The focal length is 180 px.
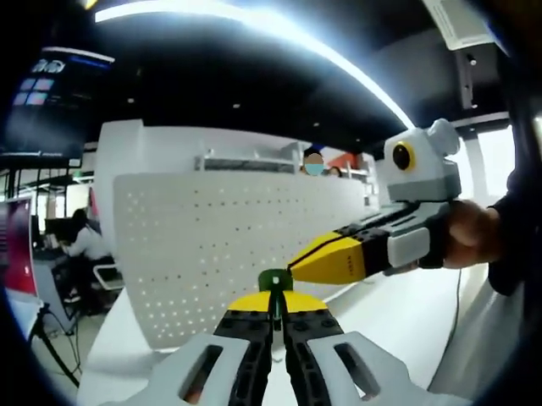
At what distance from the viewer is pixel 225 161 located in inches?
93.72

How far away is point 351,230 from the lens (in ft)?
0.436

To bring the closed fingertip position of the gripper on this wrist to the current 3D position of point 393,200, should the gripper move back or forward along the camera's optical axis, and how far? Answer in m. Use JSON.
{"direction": "forward", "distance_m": 0.030}

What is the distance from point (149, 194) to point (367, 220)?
32.9 cm

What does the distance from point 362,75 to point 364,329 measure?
8.191 ft

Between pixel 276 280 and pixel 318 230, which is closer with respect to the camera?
pixel 276 280

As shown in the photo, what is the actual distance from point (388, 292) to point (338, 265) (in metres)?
0.513

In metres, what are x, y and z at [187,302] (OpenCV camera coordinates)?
(-0.168, 0.186, 0.283)

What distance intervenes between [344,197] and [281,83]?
7.572ft

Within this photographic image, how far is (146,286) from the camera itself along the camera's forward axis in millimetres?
244

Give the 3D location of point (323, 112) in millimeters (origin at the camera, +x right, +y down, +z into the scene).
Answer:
(865, -1681, 2813)

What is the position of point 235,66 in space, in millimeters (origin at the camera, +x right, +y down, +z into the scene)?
(-476, -1725, 1686)

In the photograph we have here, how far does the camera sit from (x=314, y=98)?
8.111 feet

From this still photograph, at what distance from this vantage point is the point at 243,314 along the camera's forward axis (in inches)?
3.01

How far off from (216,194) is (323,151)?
4.056 meters

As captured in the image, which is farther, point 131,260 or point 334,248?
point 131,260

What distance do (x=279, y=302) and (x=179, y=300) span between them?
277 millimetres

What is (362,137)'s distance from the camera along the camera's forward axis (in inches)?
149.28

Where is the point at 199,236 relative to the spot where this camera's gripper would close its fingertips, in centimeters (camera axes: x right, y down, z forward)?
(-13.6, 0.5, 18.5)

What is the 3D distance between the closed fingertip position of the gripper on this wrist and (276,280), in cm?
1.1

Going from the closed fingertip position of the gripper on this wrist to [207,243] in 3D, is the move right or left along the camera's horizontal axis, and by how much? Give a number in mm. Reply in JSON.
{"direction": "left", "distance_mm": 122}

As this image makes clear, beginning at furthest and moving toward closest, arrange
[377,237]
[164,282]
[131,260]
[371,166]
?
[371,166], [164,282], [131,260], [377,237]

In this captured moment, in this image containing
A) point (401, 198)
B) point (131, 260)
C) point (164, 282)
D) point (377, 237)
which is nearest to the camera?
point (377, 237)

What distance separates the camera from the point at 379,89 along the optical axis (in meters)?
1.835

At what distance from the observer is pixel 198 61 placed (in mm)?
1462

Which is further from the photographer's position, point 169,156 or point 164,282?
point 169,156

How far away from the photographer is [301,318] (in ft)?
0.235
